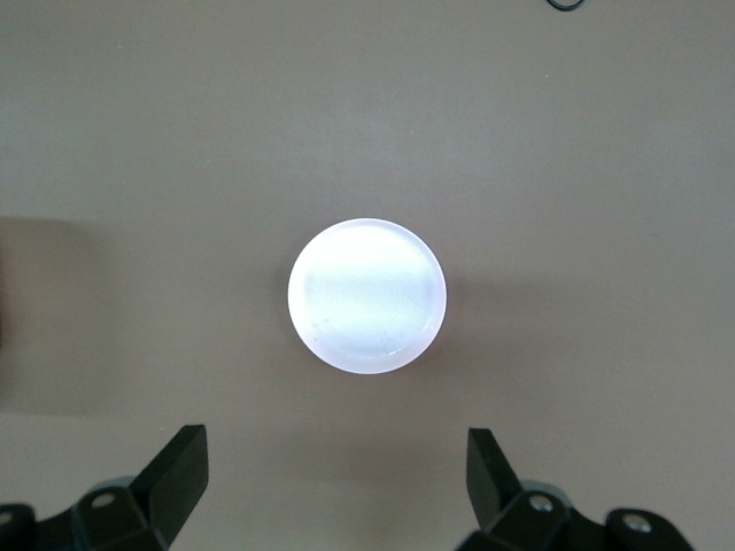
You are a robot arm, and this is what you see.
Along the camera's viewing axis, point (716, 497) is 54.8 cm out.
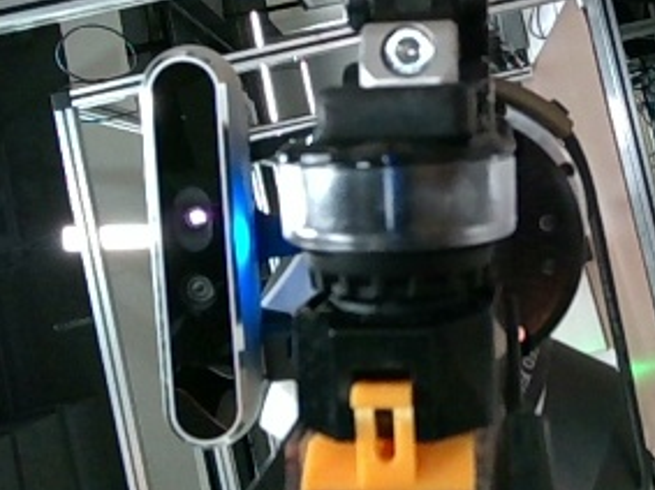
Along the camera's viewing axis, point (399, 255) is 12.6 cm out.
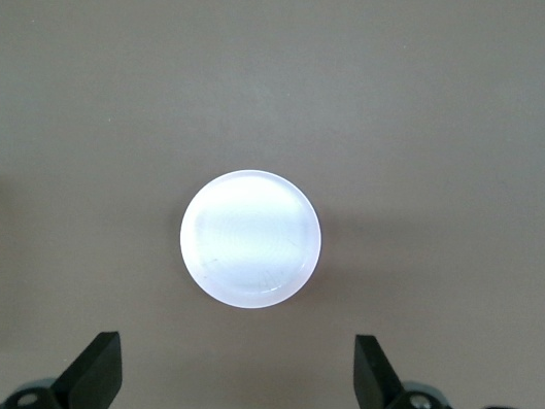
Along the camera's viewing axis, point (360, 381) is 13.9 cm out.
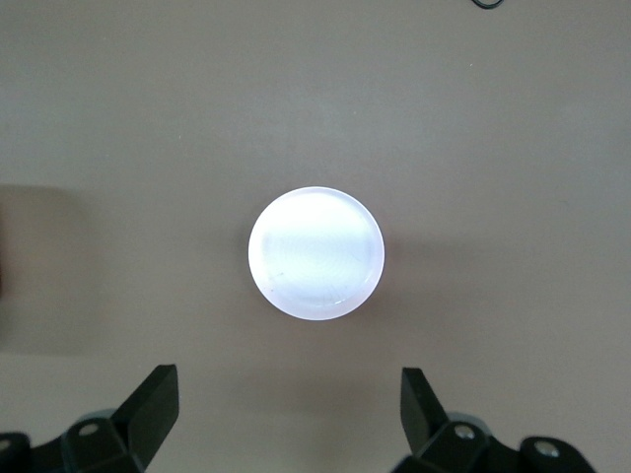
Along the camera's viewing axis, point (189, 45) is 50.5 cm out.
